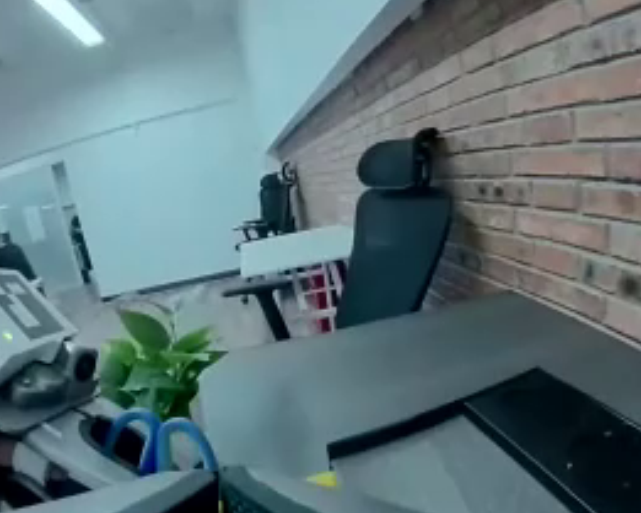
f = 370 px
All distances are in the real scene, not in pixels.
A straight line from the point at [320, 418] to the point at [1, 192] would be 15 feet long.
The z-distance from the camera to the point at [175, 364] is 1 foot.
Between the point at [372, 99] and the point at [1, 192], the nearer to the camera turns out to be the point at [372, 99].
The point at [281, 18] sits 6 feet from the camera.
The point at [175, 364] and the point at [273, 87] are 8 feet apart.
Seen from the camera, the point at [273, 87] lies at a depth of 8 feet.
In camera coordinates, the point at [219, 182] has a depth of 13 feet.
